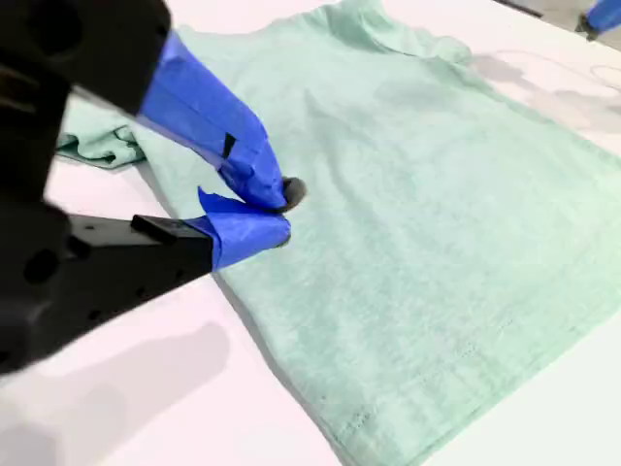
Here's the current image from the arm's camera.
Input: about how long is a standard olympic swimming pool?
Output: 50 meters
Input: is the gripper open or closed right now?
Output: nearly closed
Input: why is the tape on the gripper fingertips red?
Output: it isn't red, the covering on the fingertips is blue.
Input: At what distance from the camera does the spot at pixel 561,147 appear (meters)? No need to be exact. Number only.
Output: 0.25
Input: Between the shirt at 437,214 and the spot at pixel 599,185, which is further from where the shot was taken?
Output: spot at pixel 599,185
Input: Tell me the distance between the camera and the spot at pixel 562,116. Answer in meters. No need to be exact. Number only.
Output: 0.29
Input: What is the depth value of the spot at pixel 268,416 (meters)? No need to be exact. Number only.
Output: 0.13
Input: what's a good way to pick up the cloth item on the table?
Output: pinch it gently by an edge or corner and lift slowly so it doesn't bunch up.
